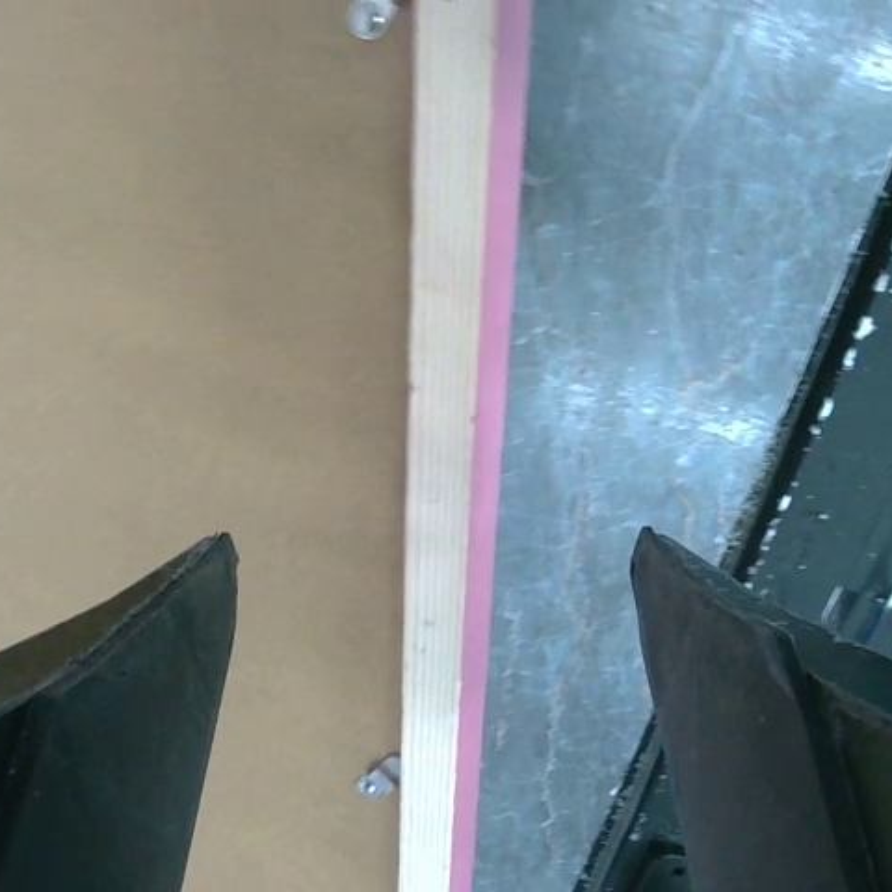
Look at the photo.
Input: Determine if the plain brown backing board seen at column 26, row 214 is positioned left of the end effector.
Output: Yep.
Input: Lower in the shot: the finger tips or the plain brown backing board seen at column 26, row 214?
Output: The finger tips.
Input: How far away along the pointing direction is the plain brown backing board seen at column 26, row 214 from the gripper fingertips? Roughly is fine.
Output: 16 centimetres forward.
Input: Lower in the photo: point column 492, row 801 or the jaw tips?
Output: Point column 492, row 801.
